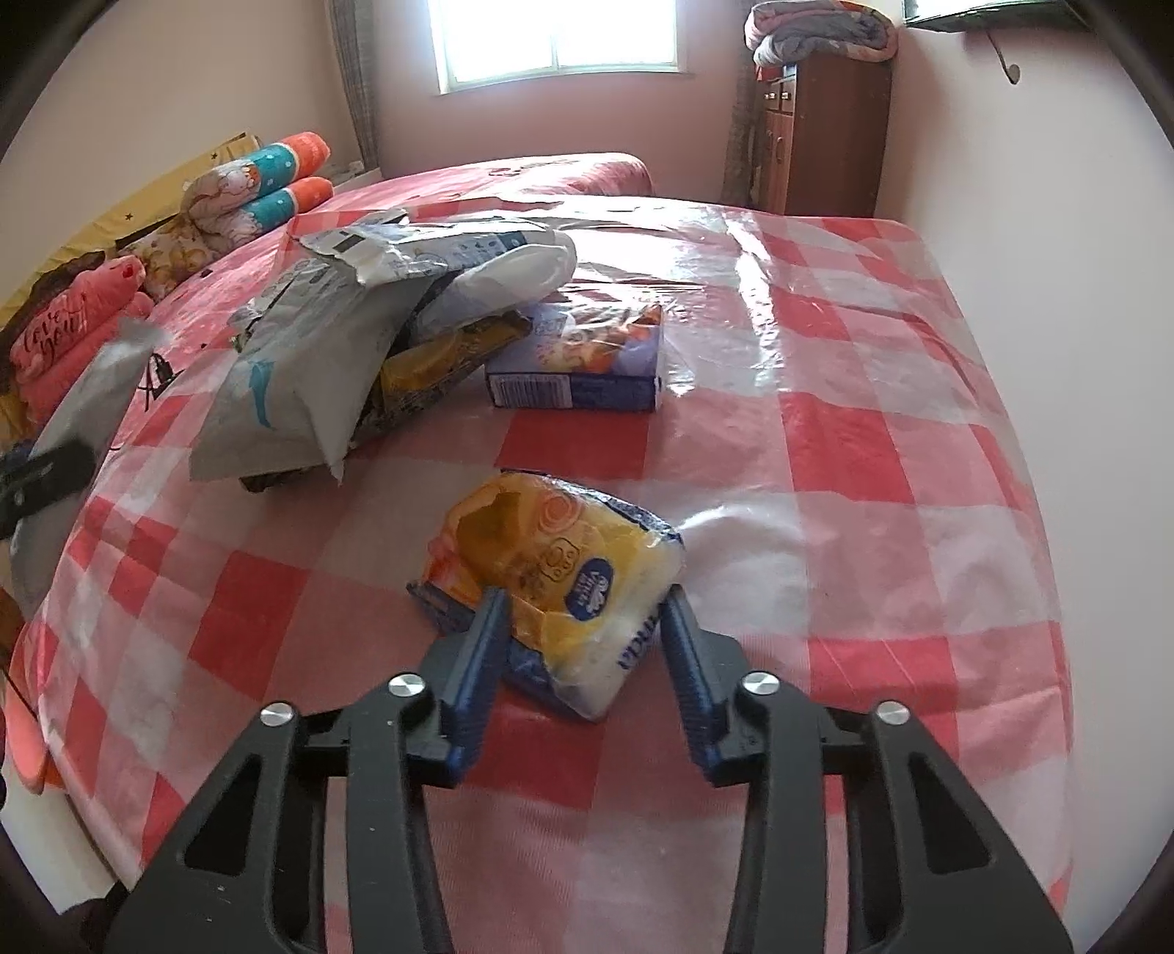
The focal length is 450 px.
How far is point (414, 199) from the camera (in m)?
1.010
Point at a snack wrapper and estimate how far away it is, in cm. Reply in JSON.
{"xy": [588, 564], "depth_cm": 12.1}
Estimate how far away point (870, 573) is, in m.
0.140
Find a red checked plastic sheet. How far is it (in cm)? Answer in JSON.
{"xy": [829, 452], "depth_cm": 17.8}
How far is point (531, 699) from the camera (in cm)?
12.2
